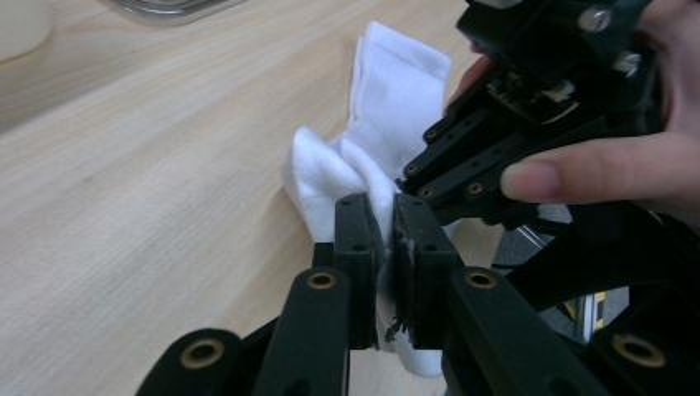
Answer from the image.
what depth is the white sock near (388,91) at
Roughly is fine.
0.26 m

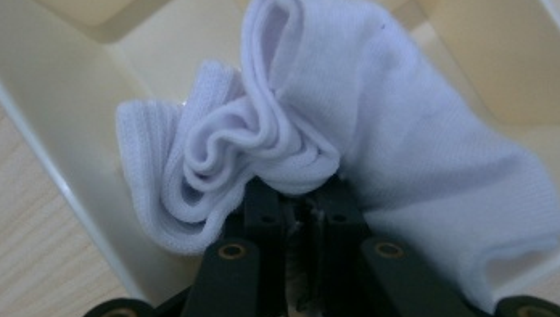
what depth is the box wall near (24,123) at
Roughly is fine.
0.07 m

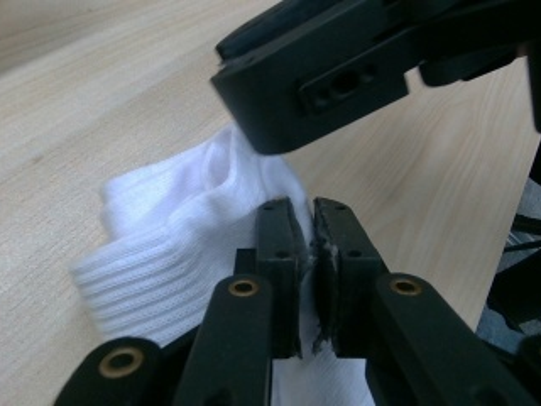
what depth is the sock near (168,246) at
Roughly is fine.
0.09 m

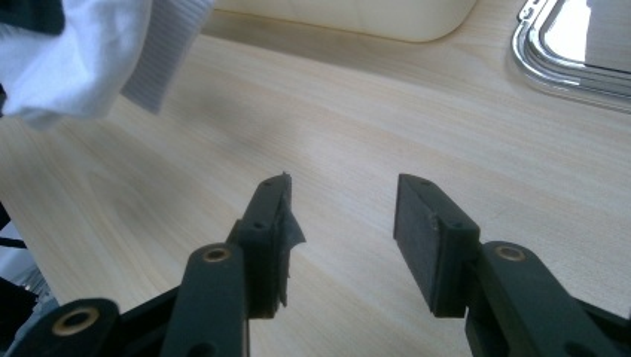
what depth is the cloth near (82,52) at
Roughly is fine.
0.14 m

